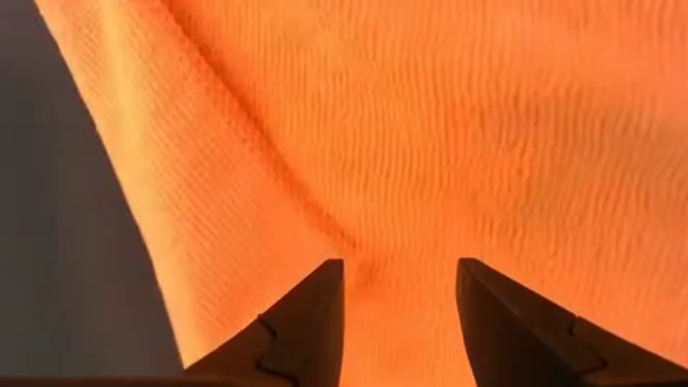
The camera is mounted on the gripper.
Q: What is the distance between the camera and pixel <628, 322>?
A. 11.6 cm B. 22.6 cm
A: A
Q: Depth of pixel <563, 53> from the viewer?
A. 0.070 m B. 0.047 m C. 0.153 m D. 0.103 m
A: D
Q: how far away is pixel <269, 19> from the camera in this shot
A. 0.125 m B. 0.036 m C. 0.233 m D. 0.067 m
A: A
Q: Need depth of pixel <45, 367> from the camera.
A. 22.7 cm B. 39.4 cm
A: A
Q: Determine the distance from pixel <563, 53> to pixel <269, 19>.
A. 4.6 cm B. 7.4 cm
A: B
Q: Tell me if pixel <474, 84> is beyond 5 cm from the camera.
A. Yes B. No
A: A
